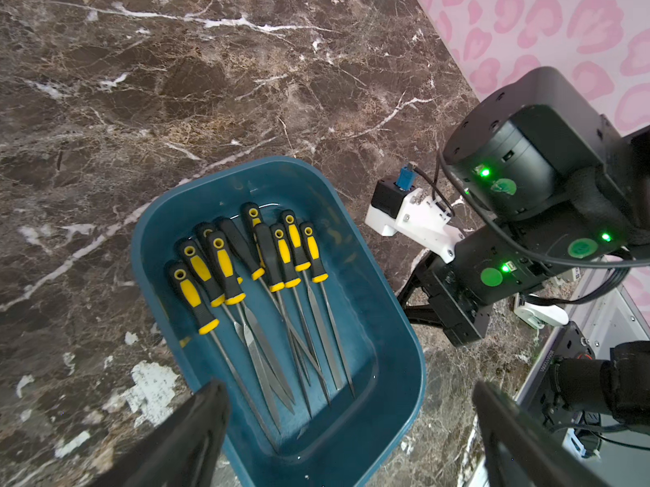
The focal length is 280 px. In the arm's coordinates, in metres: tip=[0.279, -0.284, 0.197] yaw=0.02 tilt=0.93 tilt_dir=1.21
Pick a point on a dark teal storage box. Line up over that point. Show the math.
Dark teal storage box: at (334, 448)
Spot straight below the gripper: (259, 371)
Gap right in the picture ≈ 0.072 m
Gap up in the picture ≈ -0.061 m
Picture right, in the arm's axes = (cos(yaw), sin(yaw)) = (cos(0.02), sin(0.02)) = (1.000, 0.020)
Picture up, in the arm's axes = (-sin(yaw), cos(yaw)) = (-0.020, 1.000)
Move = gap right × picture right + gap up × picture up = 0.072 × (1.000, 0.020) + (-0.061) × (-0.020, 1.000) = (0.073, -0.060) m
Target = tip + move = (0.279, -0.284) + (0.073, -0.060) = (0.352, -0.344) m
Distance to move = √(0.073² + (-0.060)²) = 0.094 m
Lined up before moving (within 0.02 m)? 0.094 ≥ 0.02, so no
